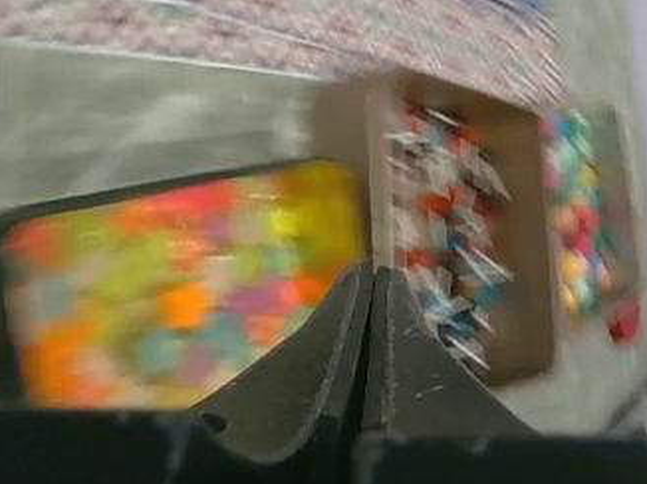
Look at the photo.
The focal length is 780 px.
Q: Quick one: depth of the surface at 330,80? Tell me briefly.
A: In this image, the depth of the surface at 330,80 is roughly 45 cm.
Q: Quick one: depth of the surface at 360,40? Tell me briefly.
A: In this image, the depth of the surface at 360,40 is roughly 47 cm.
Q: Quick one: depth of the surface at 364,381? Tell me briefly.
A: In this image, the depth of the surface at 364,381 is roughly 9 cm.
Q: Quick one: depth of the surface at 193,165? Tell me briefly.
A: In this image, the depth of the surface at 193,165 is roughly 37 cm.
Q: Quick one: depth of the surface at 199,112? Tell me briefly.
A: In this image, the depth of the surface at 199,112 is roughly 37 cm.
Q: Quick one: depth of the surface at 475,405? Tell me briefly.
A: In this image, the depth of the surface at 475,405 is roughly 8 cm.
